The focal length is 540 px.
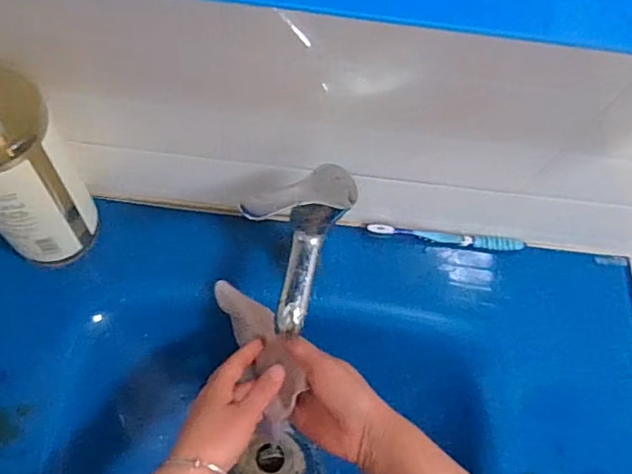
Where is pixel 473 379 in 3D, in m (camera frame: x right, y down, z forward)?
(0.171, 0.157, 0.610)

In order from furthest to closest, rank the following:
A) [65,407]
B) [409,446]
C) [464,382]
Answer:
[464,382]
[65,407]
[409,446]

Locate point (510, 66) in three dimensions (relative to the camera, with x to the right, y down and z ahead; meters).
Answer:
(0.156, -0.138, 0.462)

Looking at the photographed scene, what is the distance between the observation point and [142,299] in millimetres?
589

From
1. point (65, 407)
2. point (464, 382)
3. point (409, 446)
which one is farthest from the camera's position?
point (464, 382)

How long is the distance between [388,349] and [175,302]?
24.5 cm

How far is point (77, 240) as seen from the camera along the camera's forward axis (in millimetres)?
546

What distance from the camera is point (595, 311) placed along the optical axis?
2.136 feet

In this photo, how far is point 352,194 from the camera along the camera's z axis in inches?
18.33

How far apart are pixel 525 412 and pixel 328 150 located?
0.352m

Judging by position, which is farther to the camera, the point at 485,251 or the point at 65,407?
the point at 485,251

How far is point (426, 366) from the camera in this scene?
0.608m

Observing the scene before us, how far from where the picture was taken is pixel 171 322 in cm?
60.0

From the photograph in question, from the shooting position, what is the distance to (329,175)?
0.470m

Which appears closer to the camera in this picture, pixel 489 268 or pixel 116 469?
pixel 116 469

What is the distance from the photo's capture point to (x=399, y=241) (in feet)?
2.095

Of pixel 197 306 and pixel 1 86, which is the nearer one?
pixel 1 86

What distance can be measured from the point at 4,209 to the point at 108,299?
0.173 meters

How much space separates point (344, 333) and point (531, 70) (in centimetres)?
31.3

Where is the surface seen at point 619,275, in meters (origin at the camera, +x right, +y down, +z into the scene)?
(0.351, 0.046, 0.670)

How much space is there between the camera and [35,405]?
533 mm

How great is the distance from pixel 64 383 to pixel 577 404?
0.550 m

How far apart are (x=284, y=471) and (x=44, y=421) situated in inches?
11.40
